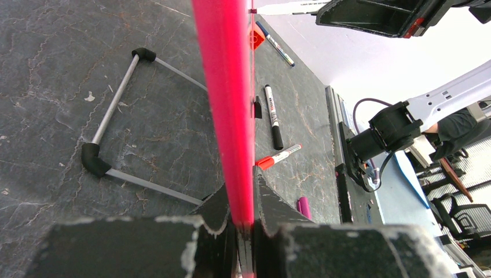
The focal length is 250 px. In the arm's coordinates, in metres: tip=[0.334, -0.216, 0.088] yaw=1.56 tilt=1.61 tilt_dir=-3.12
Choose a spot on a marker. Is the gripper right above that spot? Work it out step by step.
Marker: at (275, 124)
Going straight down, the gripper lands at: (177, 221)
Gap right in the picture ~ 0.125 m
Gap up in the picture ~ 0.192 m
Picture right, in the arm's axes = (cos(yaw), sin(yaw)) = (cos(1.56), sin(1.56)) = (0.011, 1.000)
Picture up, in the arm's axes = (-sin(yaw), cos(yaw)) = (-1.000, 0.011)
Move = gap right * picture right + gap up * picture up = 0.125 * (0.011, 1.000) + 0.192 * (-1.000, 0.011) = (-0.191, 0.127) m
New position = tip + move = (0.334, -0.216) + (-0.191, 0.127) = (0.143, -0.089) m
Distance to move = sqrt((-0.191)**2 + 0.127**2) = 0.229 m
Lined up (within 0.02 m)? 0.229 >= 0.02, so no
